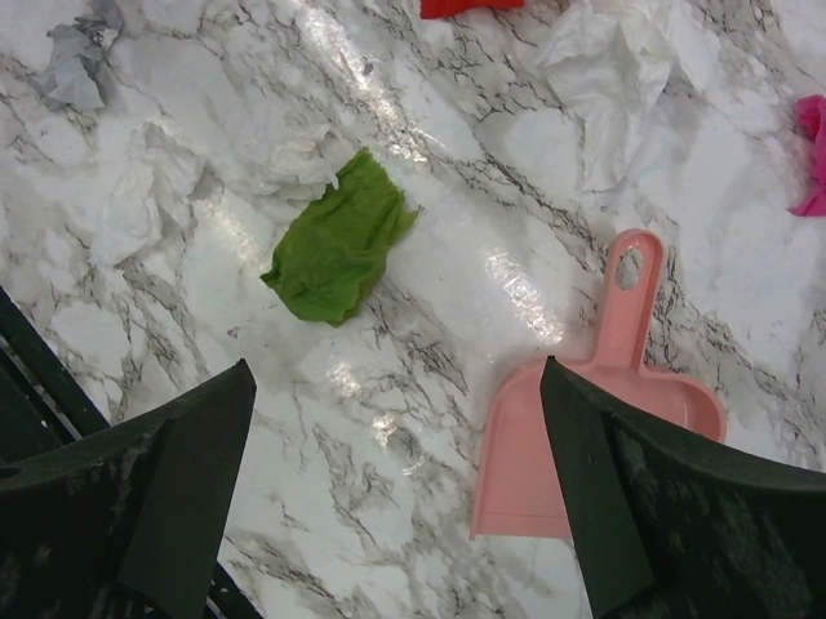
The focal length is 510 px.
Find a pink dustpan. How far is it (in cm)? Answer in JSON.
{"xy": [520, 502], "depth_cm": 32.8}
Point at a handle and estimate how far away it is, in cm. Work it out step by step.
Location: (626, 310)
Endpoints: (614, 367), (641, 230)
Apparent size = √((641 - 614)² + (367 - 230)²) = 140 px
True size ≈ 7.8 cm
Depth = focal length · true size / apparent size = 510 · 7.8 / 140 = 28.4 cm
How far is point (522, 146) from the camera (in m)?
0.304
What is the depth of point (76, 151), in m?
0.316
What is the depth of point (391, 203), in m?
0.305
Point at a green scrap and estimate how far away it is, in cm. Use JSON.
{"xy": [331, 254], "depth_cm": 26.8}
